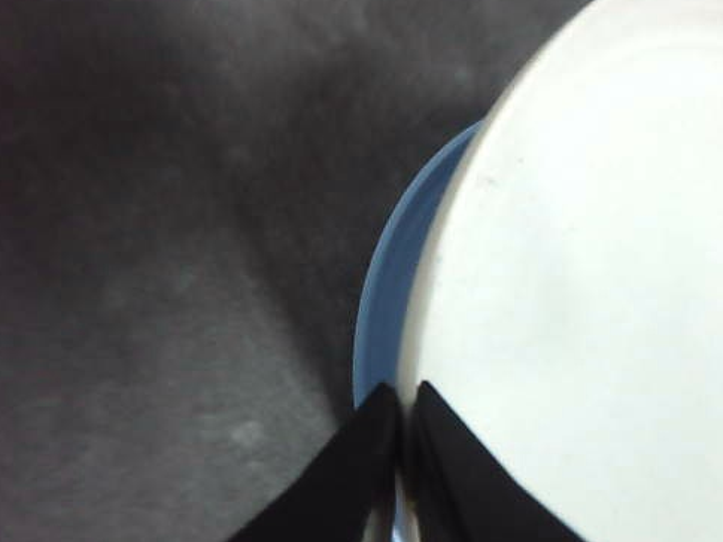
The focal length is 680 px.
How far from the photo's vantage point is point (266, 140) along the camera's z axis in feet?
0.77

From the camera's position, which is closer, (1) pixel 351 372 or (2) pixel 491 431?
(2) pixel 491 431

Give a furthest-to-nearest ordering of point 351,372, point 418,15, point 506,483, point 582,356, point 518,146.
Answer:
1. point 418,15
2. point 351,372
3. point 582,356
4. point 518,146
5. point 506,483

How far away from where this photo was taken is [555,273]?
15.4 centimetres

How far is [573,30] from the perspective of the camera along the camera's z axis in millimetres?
126

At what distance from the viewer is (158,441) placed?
21.2cm

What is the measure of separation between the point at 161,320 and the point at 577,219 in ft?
0.43

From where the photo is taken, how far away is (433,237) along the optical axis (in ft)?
0.40

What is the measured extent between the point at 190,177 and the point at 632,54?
141 mm

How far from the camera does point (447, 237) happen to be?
0.12 m

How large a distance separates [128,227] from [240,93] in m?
0.06

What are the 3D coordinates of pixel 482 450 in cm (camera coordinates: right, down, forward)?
(1.7, 2.5, 9.6)

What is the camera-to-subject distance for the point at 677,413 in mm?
184

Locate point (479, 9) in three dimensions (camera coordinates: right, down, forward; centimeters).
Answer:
(4.8, -10.7, 27.0)

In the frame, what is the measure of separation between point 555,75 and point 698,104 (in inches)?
2.32

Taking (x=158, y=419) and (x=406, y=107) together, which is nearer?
(x=158, y=419)

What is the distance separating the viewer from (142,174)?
21.9 cm

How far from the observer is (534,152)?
0.14 metres

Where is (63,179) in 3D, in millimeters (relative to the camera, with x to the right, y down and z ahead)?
(-90, -28, 212)

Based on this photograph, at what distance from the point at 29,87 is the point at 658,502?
219 mm

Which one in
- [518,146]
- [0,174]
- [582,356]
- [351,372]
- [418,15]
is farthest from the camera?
[418,15]

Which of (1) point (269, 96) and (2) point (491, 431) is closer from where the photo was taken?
(2) point (491, 431)

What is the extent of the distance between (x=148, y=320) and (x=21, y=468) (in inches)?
2.03
